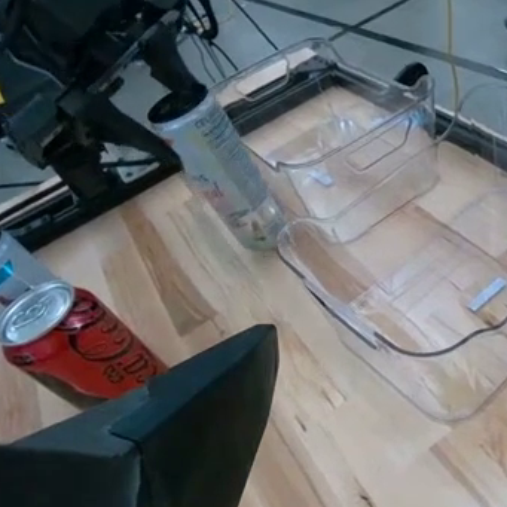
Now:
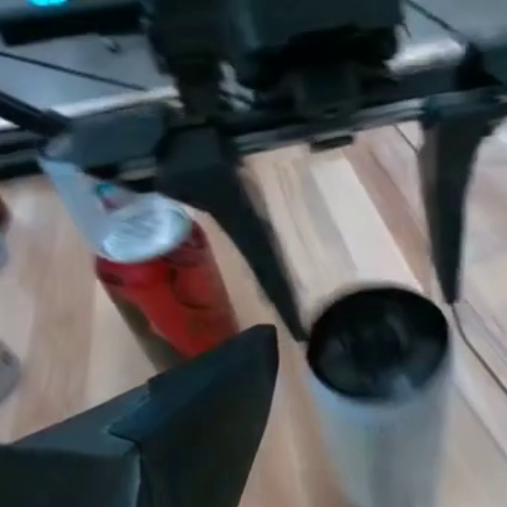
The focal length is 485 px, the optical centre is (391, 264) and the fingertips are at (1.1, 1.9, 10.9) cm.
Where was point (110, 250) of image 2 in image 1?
[12, 337]
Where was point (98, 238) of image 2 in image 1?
[1, 331]
